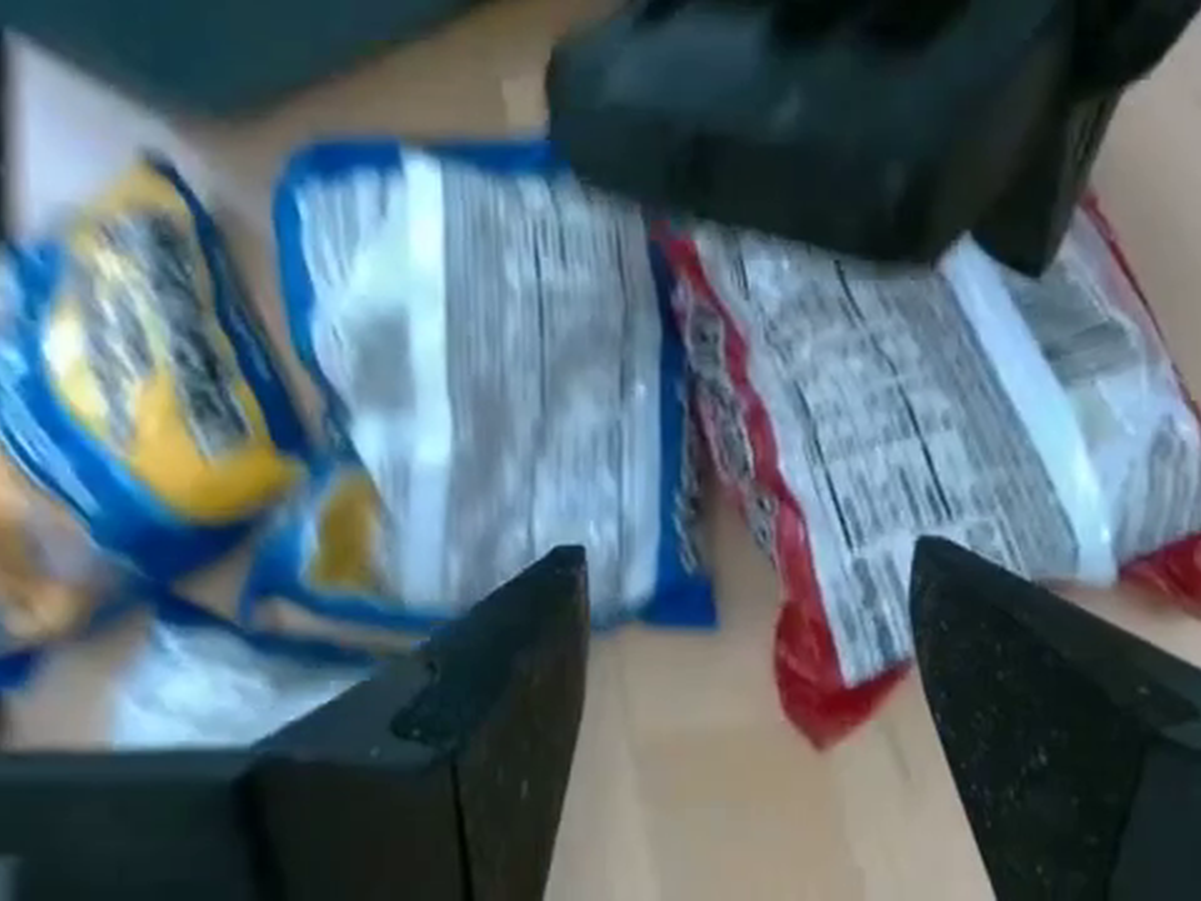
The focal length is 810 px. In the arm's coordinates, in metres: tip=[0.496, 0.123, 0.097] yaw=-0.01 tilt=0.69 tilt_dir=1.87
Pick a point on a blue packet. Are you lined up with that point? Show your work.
Blue packet: pixel (496, 351)
Where the gripper would land if lowered straight down: (815, 641)
Error right in the picture: about -0.067 m
Error up in the picture: about 0.064 m
Picture right, in the arm's axes = (cos(yaw), sin(yaw)) = (cos(-0.01), sin(-0.01)) = (1.000, -0.010)
Picture up, in the arm's axes = (-sin(yaw), cos(yaw)) = (0.010, 1.000)
Move = error right * picture right + error up * picture up = -0.067 * (1.000, -0.010) + 0.064 * (0.010, 1.000) = (-0.066, 0.065) m
Target = tip + move = (0.496, 0.123) + (-0.066, 0.065) = (0.430, 0.188) m
Distance to move = sqrt((-0.066)^2 + 0.065^2) = 0.093 m
Lined up (within 0.02 m)? 0.093 >= 0.02, so no
